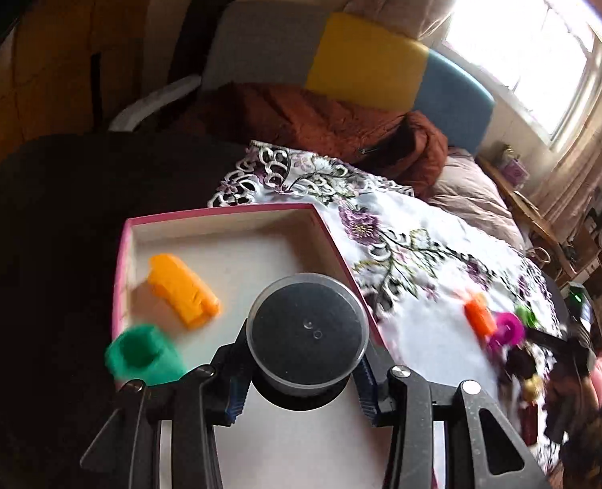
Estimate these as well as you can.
Question: Is the surface at [240, 122] or is the green cup at [144, 356] the farther one from the camera?
Answer: The surface at [240, 122].

Question: If you measured straight from the box at [212, 228] to the green cup at [144, 356] with a ruler, what would you get (m)? No need to be exact.
Answer: Around 0.15 metres.

Question: Looking at this photo, what's the depth of the cloth at [419, 268] (m)? No need to be exact.
Answer: Around 0.29 metres.

Question: Report the depth value at the box at [212, 228]. Answer in m. No need to be exact.
Answer: Around 0.23 metres.

Question: How much larger is the depth of the surface at [498, 147] than that of the surface at [445, 348] (m)? No need to be exact.
Answer: Around 0.78 metres.

Question: Find out if the surface at [242, 142] is farther than 0.3 metres from the camera
Yes or no?
Answer: Yes.

Question: Estimate the camera's range to the surface at [270, 404]. Answer in m. No need to be exact.
Answer: Around 0.15 metres.

Question: Measure the surface at [445, 348] to the cloth at [419, 268], straight line. Answer in m. No need to be exact.
Answer: Around 0.11 metres.

